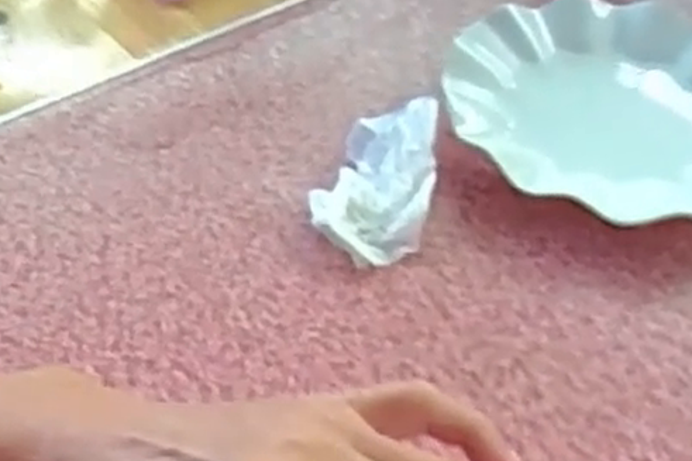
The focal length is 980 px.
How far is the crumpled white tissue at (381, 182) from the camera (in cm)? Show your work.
Opposite edges: (373, 116), (373, 268)
True size ~ 7.9 cm
Size in the image = 268 - 116 = 152 px
Depth = focal length * true size / size in the image = 980 * 7.9 / 152 = 50.9 cm
